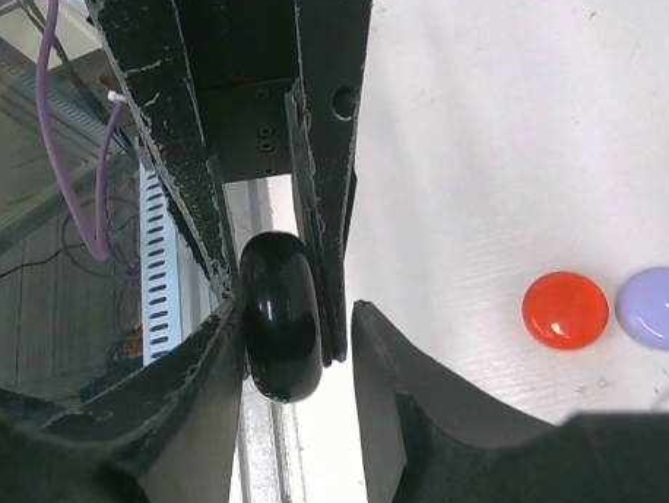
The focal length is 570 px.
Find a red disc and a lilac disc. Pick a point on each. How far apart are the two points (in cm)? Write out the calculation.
Red disc: pixel (567, 312), depth ~ 34.5 cm
Lilac disc: pixel (663, 306), depth ~ 32.6 cm
Difference in the image plane ~ 4.8 cm
Depth difference = 34.5 - 32.6 = 1.9 cm
Distance = sqrt(difference in the image plane**2 + depth difference**2) = sqrt(4.8**2 + 1.9**2) = 5.2 cm
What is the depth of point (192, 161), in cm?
16.2
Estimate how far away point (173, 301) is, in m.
0.474
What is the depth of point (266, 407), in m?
0.416
